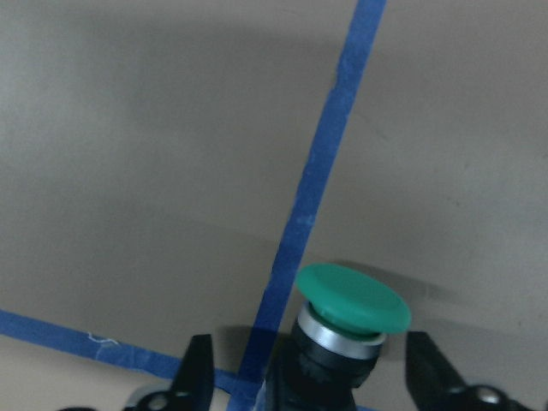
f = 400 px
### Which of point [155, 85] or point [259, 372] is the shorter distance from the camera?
Point [259, 372]

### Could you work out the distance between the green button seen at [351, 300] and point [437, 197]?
57 millimetres

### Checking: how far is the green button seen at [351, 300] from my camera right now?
139 millimetres

